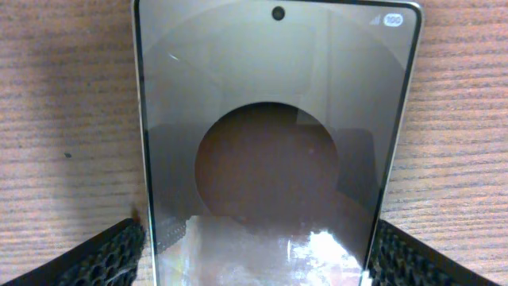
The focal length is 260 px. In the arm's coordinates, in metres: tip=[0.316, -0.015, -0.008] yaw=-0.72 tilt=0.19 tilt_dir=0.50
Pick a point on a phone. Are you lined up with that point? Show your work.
Phone: pixel (274, 78)
Going straight down, the gripper lands at: (253, 233)
Offset right in the image: about 0.006 m
Offset up in the image: about 0.057 m
Image right, in the arm's axes = (cos(yaw), sin(yaw)) = (cos(-0.72), sin(-0.72)) = (0.752, -0.659)
Image up, in the arm's axes = (-sin(yaw), cos(yaw)) = (0.659, 0.752)
Move = offset right * image right + offset up * image up = 0.006 * (0.752, -0.659) + 0.057 * (0.659, 0.752) = (0.042, 0.039) m
Target = tip + move = (0.316, -0.015) + (0.042, 0.039) = (0.358, 0.024) m
Length of the move = sqrt(0.042^2 + 0.039^2) = 0.057 m
Lined up (within 0.02 m)? 0.057 >= 0.02, so no
